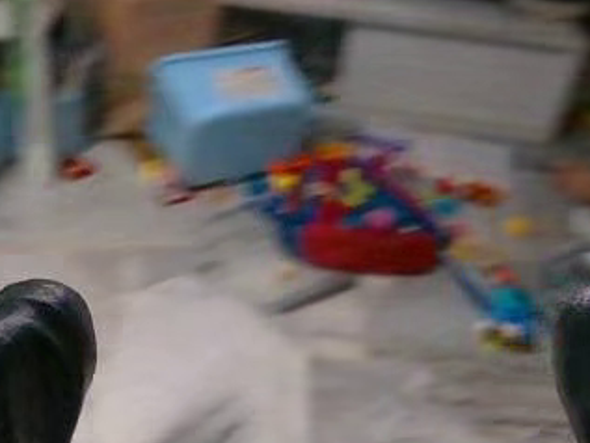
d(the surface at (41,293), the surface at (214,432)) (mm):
1001
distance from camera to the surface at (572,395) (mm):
95
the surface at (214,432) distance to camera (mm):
1046
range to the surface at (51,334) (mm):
85
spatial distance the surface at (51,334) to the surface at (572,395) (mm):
64
